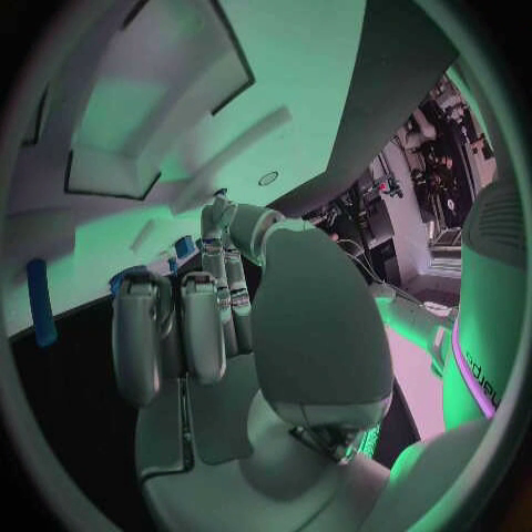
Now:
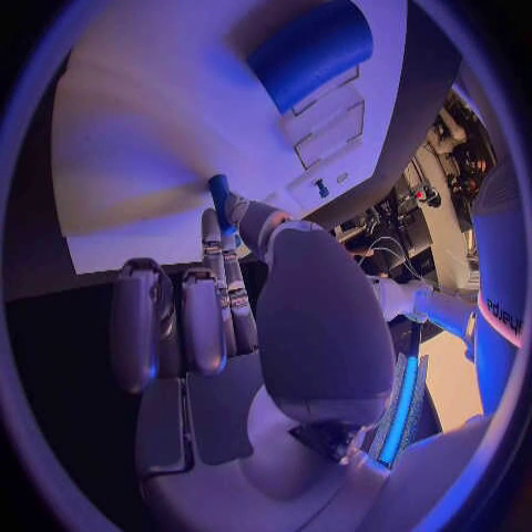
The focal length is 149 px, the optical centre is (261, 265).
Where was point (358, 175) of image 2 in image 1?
[302, 171]
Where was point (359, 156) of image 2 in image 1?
[296, 144]
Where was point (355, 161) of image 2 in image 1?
[288, 152]
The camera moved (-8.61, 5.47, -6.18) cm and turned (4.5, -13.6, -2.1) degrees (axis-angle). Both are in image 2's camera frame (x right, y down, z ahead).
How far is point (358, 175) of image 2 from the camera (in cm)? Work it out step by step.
Match in image 1: (302, 171)
Lens distortion: too large to triangulate
Estimated depth ~ 23.4 cm
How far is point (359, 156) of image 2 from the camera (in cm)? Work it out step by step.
Match in image 1: (296, 144)
Lens distortion: too large to triangulate
Estimated depth ~ 17.5 cm
